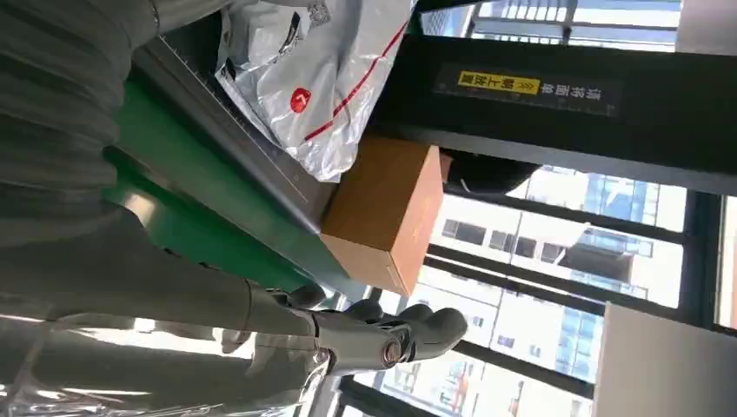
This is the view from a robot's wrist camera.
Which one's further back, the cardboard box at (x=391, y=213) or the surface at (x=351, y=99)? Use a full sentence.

Comparing the surface at (x=351, y=99) and the cardboard box at (x=391, y=213), the more distant object is the cardboard box at (x=391, y=213).

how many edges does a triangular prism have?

A triangular prism has 9 edges.

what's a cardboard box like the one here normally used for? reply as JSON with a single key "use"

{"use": "packing and shipping goods"}

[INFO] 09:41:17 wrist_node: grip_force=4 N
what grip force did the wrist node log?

It logged a grip force of 4 N.

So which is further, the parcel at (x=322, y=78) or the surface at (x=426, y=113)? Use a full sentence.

In terms of distance to the camera, between the parcel at (x=322, y=78) and the surface at (x=426, y=113) the larger belongs to the surface at (x=426, y=113).

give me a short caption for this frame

Robot hand near packages

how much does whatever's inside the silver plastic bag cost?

The photo can't tell me the price of what's in the bag.

